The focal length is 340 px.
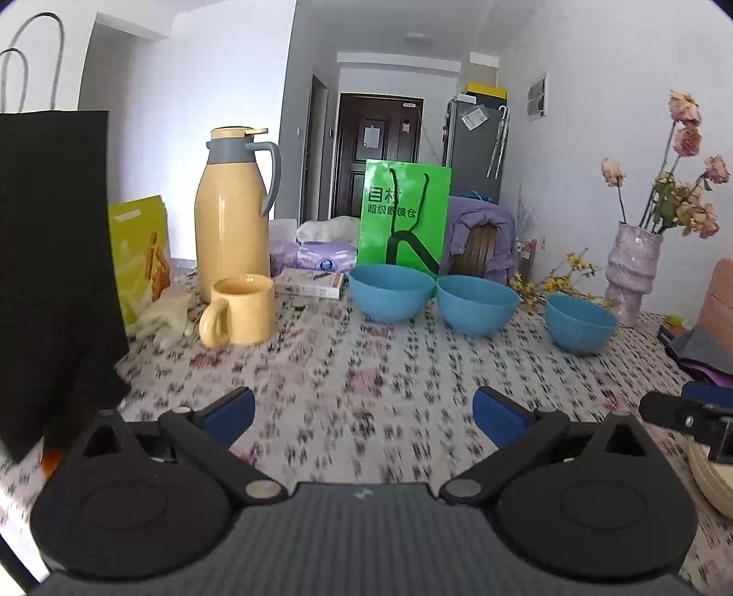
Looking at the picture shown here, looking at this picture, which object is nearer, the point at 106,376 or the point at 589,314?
the point at 106,376

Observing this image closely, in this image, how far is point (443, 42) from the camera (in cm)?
295.0

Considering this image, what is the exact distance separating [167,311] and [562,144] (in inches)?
82.87

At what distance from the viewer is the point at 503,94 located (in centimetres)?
264.0

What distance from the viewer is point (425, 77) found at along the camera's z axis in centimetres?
395.1

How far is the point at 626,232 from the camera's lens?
0.594 m

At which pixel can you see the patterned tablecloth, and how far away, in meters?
[366, 366], 0.434 meters

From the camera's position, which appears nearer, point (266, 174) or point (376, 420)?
point (376, 420)

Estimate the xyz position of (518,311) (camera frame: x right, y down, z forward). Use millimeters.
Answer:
(321, 13, 666)

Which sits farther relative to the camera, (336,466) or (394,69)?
(394,69)

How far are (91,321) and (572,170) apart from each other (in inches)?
80.00

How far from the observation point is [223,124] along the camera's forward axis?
2464mm

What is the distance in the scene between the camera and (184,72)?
7.487 feet

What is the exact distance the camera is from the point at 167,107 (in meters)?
2.421

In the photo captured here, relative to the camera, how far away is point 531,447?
0.072 metres

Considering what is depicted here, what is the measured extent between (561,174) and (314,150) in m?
2.972

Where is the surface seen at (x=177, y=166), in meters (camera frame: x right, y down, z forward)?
(-1.723, -1.284, 2.633)

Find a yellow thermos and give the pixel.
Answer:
(231,239)

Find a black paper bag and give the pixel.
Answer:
(50, 274)

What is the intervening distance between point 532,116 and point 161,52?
11.131 ft
